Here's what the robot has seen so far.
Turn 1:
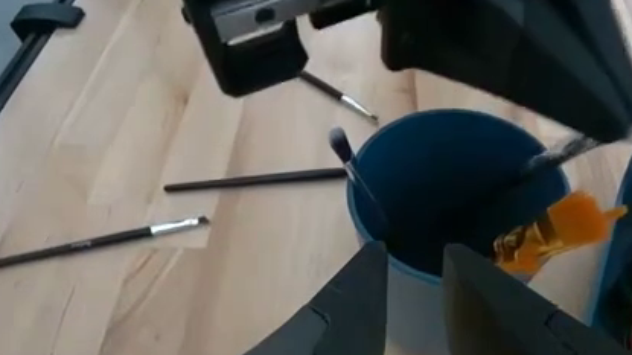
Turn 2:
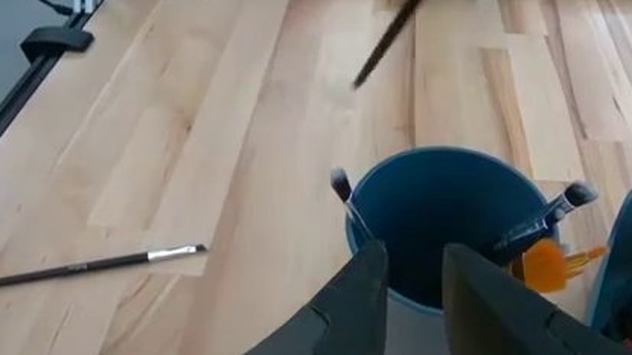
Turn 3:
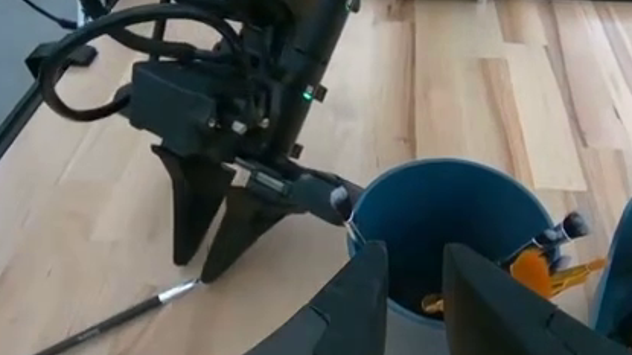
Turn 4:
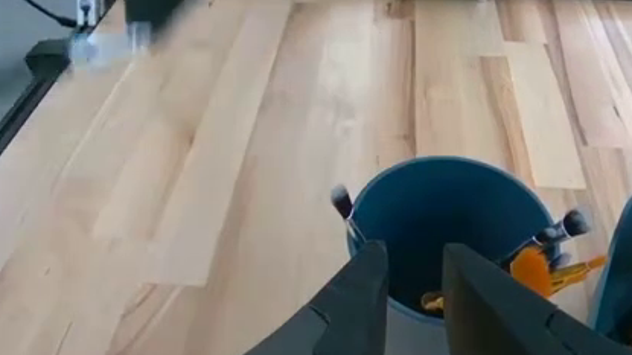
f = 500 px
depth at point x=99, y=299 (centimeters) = 32.5
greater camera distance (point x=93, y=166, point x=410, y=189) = point x=93, y=166
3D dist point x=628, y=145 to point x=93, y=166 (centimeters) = 43.7
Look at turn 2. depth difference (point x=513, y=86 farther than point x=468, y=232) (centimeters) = 21.0
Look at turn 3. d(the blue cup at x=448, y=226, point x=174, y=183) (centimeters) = 17.2
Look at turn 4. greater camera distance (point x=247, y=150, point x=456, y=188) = point x=247, y=150
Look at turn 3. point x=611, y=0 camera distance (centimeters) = 55.6
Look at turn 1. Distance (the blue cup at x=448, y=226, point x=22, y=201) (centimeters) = 29.3
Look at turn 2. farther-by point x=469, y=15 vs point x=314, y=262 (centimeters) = 19.9
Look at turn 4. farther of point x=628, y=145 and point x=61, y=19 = point x=61, y=19
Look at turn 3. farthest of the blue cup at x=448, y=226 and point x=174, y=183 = point x=174, y=183
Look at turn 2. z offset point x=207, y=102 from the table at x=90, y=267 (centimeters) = 11.0
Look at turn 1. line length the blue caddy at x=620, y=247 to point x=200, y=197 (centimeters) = 26.8
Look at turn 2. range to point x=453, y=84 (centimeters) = 44.9
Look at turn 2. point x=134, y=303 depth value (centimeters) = 31.5
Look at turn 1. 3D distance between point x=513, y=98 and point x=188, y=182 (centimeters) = 26.7
